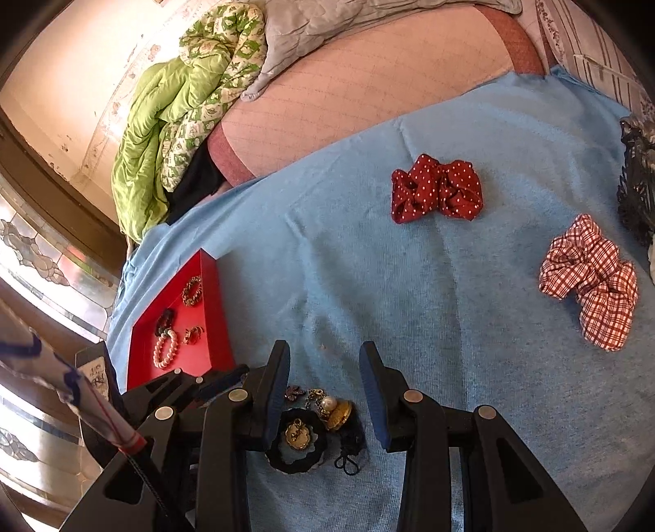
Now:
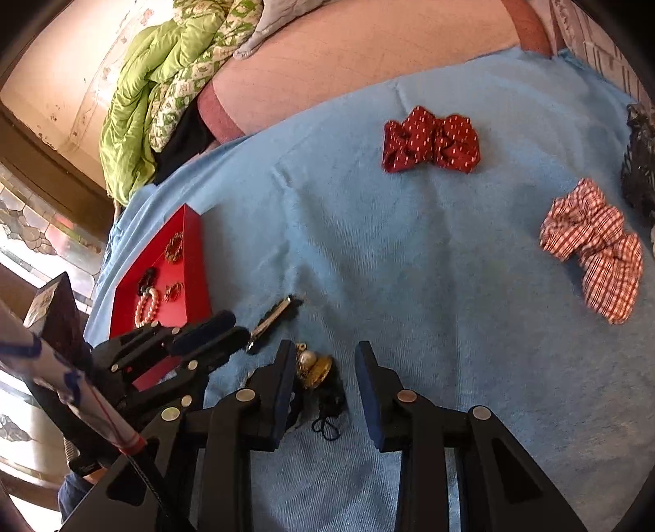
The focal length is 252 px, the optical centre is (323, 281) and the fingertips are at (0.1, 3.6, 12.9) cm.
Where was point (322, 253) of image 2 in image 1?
[339, 303]
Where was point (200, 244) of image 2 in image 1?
[218, 289]
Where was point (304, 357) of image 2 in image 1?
[325, 402]
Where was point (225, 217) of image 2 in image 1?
[242, 263]
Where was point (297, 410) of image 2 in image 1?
[321, 449]
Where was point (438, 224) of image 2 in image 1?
[445, 273]
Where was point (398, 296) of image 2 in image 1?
[410, 343]
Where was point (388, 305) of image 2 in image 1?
[402, 352]
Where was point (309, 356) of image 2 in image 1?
[331, 401]
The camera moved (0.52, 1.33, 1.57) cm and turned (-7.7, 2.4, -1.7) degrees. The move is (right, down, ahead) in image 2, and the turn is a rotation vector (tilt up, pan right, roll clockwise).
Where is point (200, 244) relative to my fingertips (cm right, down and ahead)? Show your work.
Same point in image 1: (218, 289)
Lens distortion: small
Without the rotation = (218, 289) rotated by (7.7, -2.4, 1.7) degrees = (205, 252)
Shift in y = 252 − 244 = 8 px, too small to triangulate
Depth ≈ 31.2 cm
Right of the camera ≈ -16.8 cm
Down from the camera ≈ -5.1 cm
Offset = (right, down, depth) − fingertips = (-16.8, -5.1, 31.2) − (0.1, 3.6, 12.9) = (-16.9, -8.7, 18.3) cm
Would closing now pinch that exact spot? no
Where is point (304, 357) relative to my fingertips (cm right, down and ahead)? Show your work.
Same point in image 1: (325, 402)
Lens distortion: small
Without the rotation = (325, 402) rotated by (7.7, -2.4, 1.7) degrees = (312, 363)
Shift in x = 312 − 304 = 8 px, too small to triangulate
Depth ≈ 16.5 cm
Right of the camera ≈ -1.3 cm
Down from the camera ≈ 5.2 cm
Offset = (right, down, depth) − fingertips = (-1.3, 5.2, 16.5) − (0.1, 3.6, 12.9) = (-1.4, 1.6, 3.6) cm
Would closing now pinch that exact spot? no
